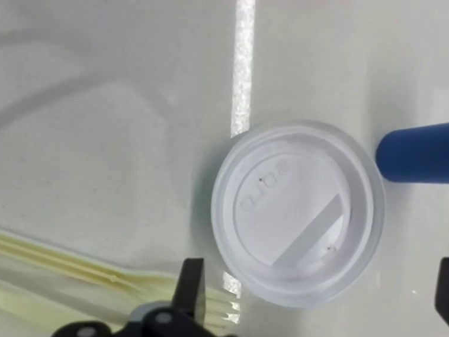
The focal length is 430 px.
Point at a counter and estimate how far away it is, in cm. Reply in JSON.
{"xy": [109, 160], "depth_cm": 20.1}
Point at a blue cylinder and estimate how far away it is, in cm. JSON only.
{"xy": [436, 152], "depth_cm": 19.9}
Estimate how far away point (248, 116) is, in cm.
21.9
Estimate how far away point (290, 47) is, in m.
0.222
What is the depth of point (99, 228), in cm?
20.3
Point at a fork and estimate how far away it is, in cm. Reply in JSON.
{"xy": [69, 265], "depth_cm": 20.0}
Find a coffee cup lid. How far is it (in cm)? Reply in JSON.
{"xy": [298, 214], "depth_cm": 23.2}
